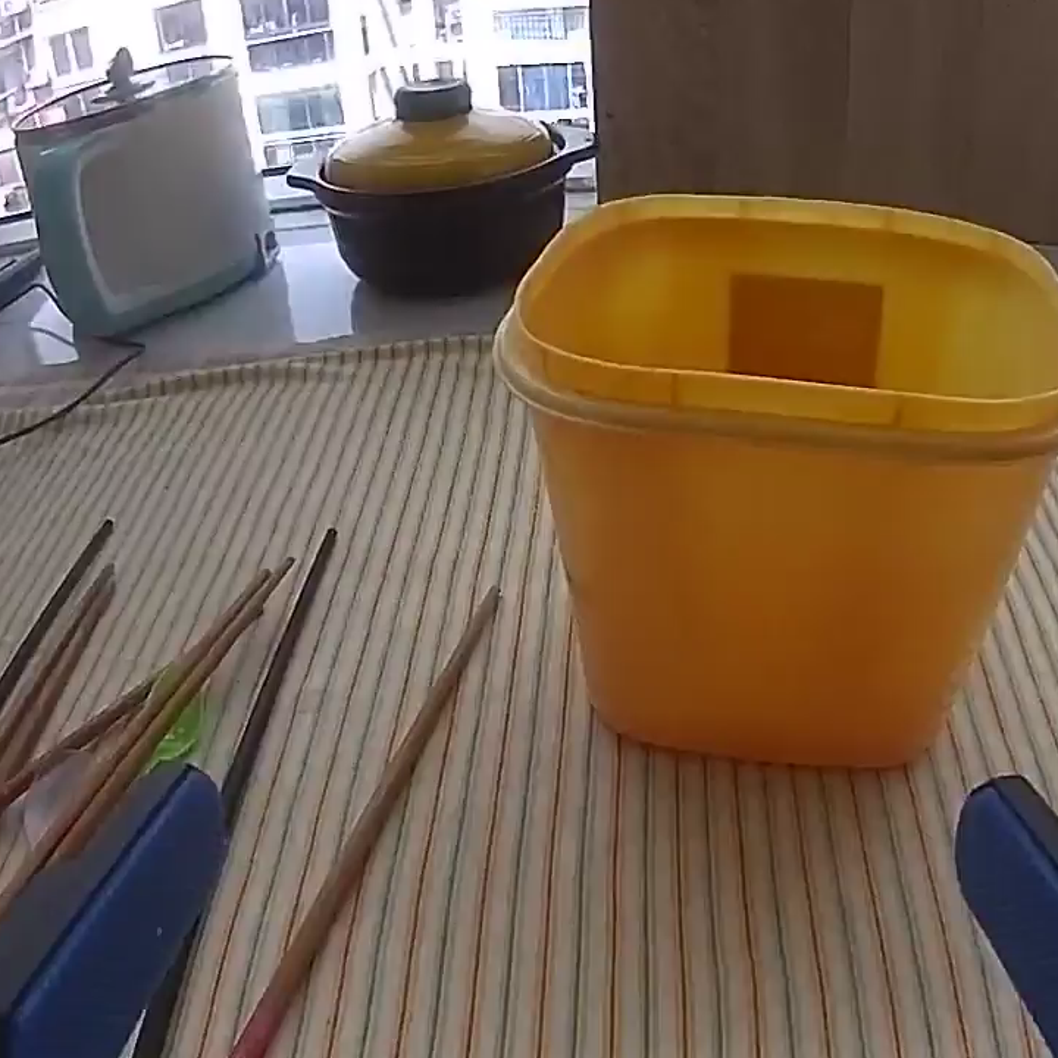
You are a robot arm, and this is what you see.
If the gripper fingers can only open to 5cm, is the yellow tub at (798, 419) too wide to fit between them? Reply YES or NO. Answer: YES
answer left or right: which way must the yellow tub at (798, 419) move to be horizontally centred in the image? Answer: left
